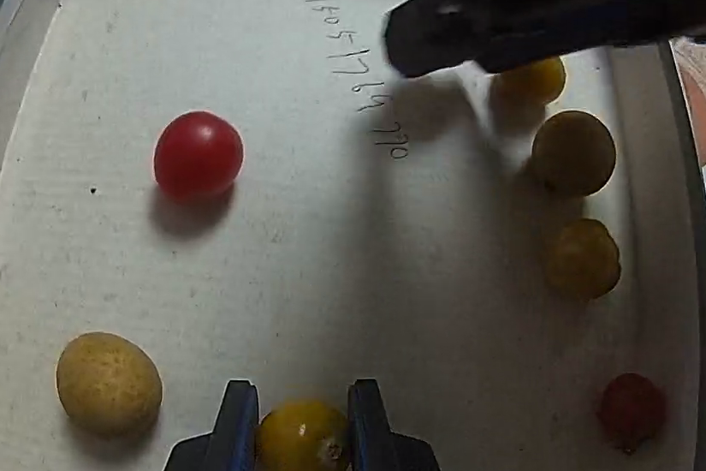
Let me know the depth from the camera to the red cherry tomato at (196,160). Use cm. It's 12.4 centimeters away.
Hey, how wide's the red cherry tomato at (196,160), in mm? Something like 22 millimeters.
